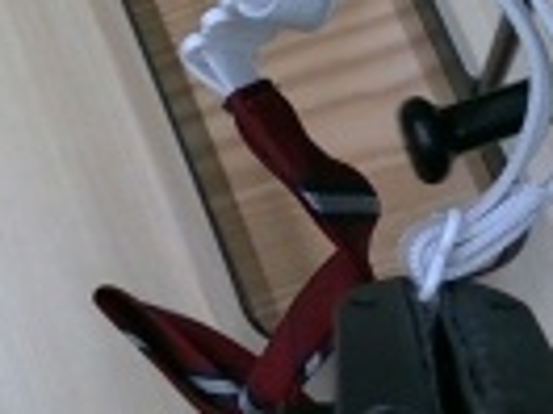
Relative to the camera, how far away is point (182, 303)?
0.320 metres

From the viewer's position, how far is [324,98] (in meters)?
0.325

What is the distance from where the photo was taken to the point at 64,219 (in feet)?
1.076

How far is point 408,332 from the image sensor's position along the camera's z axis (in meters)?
0.094

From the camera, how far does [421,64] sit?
32.6 cm

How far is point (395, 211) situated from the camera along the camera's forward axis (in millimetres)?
314

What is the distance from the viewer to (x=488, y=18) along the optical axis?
340 mm

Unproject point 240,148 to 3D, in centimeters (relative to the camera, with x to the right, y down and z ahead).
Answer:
(-1.2, -2.0, 32.4)

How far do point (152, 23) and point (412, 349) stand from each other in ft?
0.866

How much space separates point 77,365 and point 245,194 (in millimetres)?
83

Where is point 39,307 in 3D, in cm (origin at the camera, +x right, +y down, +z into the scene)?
(-8.2, 3.6, 32.1)

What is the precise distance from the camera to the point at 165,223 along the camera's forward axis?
32.6 cm

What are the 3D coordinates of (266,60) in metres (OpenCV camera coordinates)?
(-0.003, -0.051, 0.329)

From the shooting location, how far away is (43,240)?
1.072 feet
